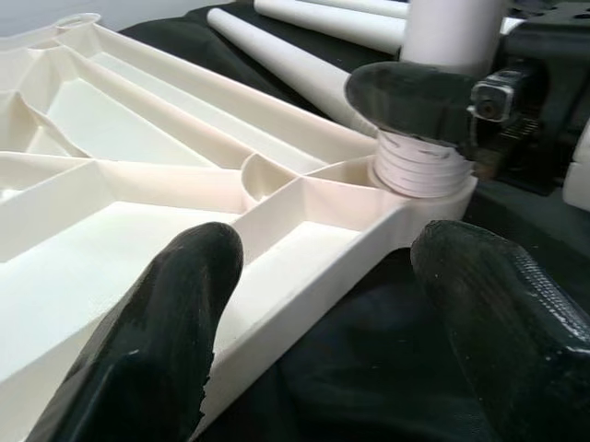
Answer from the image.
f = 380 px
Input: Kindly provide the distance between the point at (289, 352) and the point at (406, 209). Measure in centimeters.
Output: 8.1 centimeters.
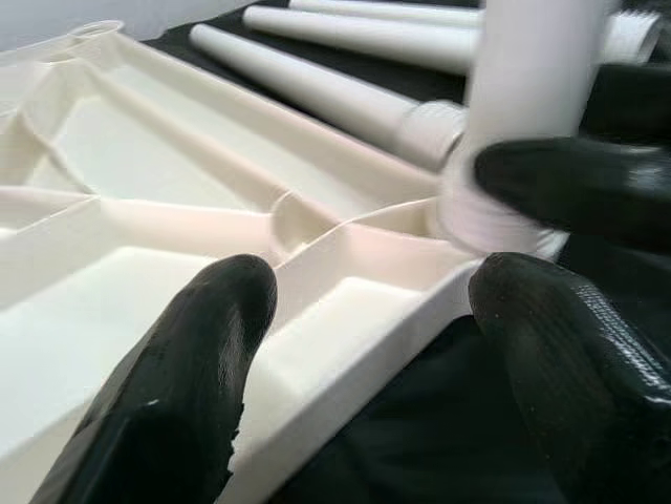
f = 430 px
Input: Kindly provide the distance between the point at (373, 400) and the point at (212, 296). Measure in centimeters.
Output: 9.0 centimeters.
